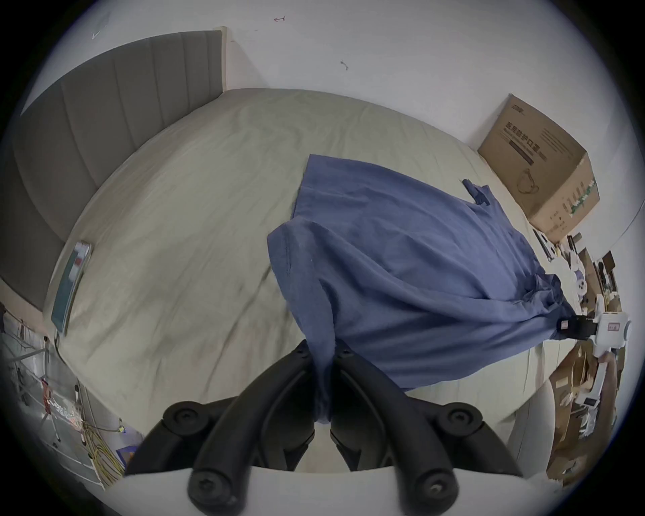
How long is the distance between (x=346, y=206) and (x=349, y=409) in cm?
24.7

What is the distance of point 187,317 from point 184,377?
6.1cm

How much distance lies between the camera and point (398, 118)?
25.15 inches

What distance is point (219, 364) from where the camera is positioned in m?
0.142

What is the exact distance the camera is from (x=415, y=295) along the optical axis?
18.6 centimetres

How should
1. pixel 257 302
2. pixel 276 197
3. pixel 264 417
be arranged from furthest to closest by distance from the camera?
pixel 276 197 > pixel 257 302 > pixel 264 417

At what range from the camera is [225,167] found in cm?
27.7

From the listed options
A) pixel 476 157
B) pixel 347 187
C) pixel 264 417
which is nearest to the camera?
pixel 264 417

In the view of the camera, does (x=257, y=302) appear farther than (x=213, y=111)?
No

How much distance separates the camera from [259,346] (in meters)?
0.159

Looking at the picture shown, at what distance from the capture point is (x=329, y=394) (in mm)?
80

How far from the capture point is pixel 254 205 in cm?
24.2

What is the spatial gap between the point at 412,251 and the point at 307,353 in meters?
0.198

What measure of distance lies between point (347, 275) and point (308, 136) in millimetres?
347

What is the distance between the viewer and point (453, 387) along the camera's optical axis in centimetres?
15.7

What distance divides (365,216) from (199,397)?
11.42 inches

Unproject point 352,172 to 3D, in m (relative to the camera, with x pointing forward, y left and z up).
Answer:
(0.315, -0.052, 0.153)

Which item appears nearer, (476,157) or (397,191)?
(397,191)

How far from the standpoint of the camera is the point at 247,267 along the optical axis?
19.6cm

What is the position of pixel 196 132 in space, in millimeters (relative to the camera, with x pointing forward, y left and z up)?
(346, 324, 325)

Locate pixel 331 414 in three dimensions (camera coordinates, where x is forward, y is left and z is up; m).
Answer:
(0.079, -0.004, -0.083)

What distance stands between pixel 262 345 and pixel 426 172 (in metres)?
0.473

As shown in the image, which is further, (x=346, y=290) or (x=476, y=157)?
(x=476, y=157)
